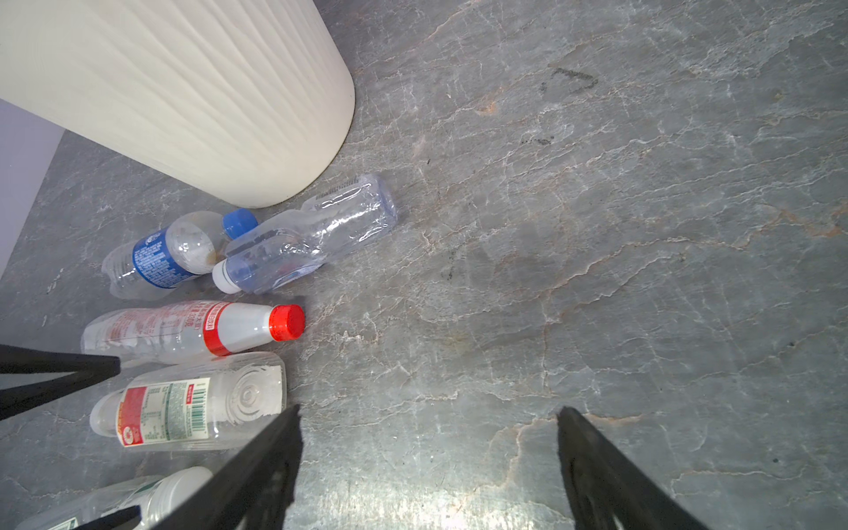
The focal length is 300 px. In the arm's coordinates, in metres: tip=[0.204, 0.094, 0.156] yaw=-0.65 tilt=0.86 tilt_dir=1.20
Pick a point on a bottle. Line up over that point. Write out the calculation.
Bottle: at (307, 236)
Going straight down, the gripper lands at: (484, 392)
Error right in the picture ≈ -0.135 m
Error up in the picture ≈ 0.116 m
Picture right, in the arm's axes = (cos(yaw), sin(yaw)) = (cos(-0.65), sin(-0.65)) = (0.796, -0.605)
Picture up, in the arm's axes = (-sin(yaw), cos(yaw)) = (0.605, 0.796)
Move = error right × picture right + error up × picture up = -0.135 × (0.796, -0.605) + 0.116 × (0.605, 0.796) = (-0.037, 0.174) m
Target = tip + move = (0.204, 0.094) + (-0.037, 0.174) = (0.167, 0.268) m
Distance to move = √((-0.037)² + 0.174²) = 0.178 m
Lined up already (within 0.02 m)? 0.178 ≥ 0.02, so no
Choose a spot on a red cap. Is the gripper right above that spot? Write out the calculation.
Red cap: at (287, 321)
Going straight down, the gripper lands at: (484, 392)
Error right in the picture ≈ -0.165 m
Error up in the picture ≈ 0.054 m
Picture right, in the arm's axes = (cos(yaw), sin(yaw)) = (cos(-0.65), sin(-0.65)) = (0.796, -0.605)
Picture up, in the arm's axes = (-sin(yaw), cos(yaw)) = (0.605, 0.796)
Move = error right × picture right + error up × picture up = -0.165 × (0.796, -0.605) + 0.054 × (0.605, 0.796) = (-0.099, 0.143) m
Target = tip + move = (0.204, 0.094) + (-0.099, 0.143) = (0.105, 0.237) m
Distance to move = √((-0.099)² + 0.143²) = 0.174 m
Lined up (within 0.02 m)? 0.174 ≥ 0.02, so no
